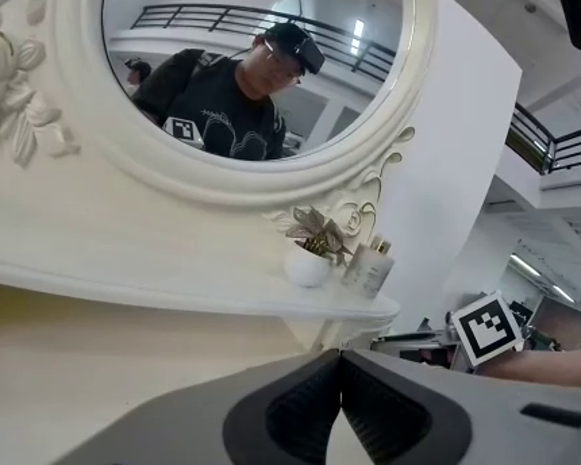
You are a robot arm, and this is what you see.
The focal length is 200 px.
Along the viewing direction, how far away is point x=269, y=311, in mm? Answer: 174 millimetres
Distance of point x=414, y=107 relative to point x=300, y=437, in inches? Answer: 18.3 inches
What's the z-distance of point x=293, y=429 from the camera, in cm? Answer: 5.6 centimetres
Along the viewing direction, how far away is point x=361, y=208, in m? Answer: 0.356 metres
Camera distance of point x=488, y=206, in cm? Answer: 259.8 centimetres
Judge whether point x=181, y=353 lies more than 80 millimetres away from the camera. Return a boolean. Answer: True
